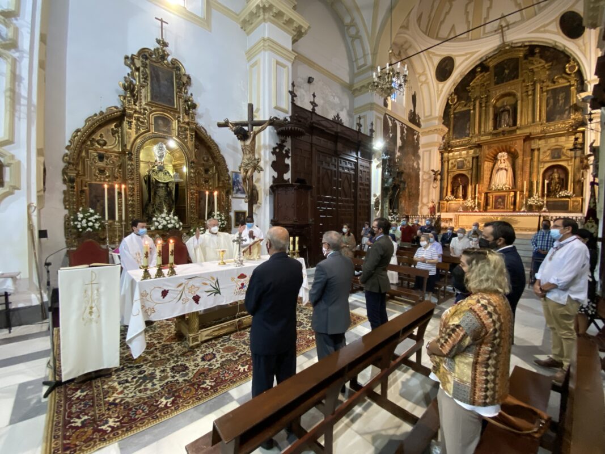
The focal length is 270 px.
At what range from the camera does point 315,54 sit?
35.6 ft

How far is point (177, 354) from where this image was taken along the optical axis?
11.9ft

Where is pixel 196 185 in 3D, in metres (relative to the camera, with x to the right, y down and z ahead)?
(-2.93, -1.15, 7.34)

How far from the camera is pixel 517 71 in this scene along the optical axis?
16547 mm

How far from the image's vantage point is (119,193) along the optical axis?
6207mm

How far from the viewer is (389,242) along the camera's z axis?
3.56 m

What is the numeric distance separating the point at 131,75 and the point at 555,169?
68.6ft

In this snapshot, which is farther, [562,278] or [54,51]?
[54,51]

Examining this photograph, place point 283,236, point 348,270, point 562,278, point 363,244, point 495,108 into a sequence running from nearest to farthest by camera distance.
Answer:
1. point 283,236
2. point 348,270
3. point 562,278
4. point 363,244
5. point 495,108

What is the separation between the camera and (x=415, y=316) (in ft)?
9.34

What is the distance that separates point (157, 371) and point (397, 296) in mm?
5186

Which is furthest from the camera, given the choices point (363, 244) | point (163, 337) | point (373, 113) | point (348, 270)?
point (373, 113)

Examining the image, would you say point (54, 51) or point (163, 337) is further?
point (54, 51)

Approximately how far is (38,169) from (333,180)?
8.60m

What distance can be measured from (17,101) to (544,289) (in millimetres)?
8596

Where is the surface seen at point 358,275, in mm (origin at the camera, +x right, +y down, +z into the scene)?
(1486, 1284, 7031)

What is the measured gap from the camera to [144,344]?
3.20 meters

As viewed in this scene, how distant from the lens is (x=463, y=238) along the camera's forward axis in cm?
720

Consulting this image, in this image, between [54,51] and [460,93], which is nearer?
[54,51]

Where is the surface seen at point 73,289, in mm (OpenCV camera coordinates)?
(-2483, 673, 2879)

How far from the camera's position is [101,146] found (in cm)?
600

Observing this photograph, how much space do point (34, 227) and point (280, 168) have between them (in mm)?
5978

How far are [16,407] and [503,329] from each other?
4.33 meters
